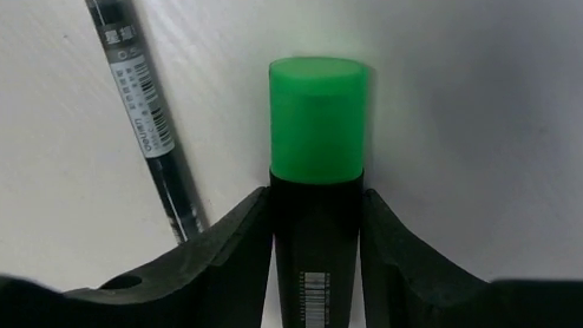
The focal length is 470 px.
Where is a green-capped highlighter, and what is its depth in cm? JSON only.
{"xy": [318, 131], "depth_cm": 12.1}
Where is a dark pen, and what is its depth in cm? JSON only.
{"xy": [141, 137], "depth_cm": 13.8}
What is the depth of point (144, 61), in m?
0.132
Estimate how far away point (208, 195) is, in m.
0.153
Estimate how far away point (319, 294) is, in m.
0.147
